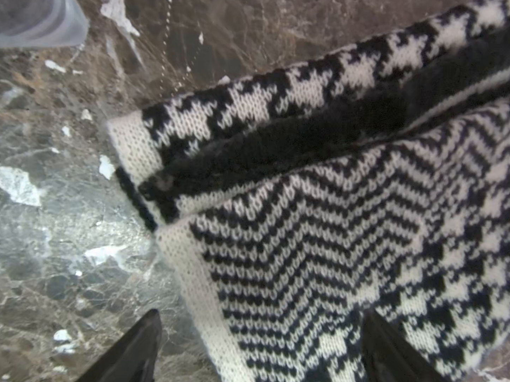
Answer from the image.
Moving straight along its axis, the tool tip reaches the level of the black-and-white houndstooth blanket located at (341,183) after 0.029 m.
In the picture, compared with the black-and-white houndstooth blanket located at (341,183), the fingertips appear lower.
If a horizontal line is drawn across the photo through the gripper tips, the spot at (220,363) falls below it.
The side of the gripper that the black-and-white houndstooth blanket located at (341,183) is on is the right.
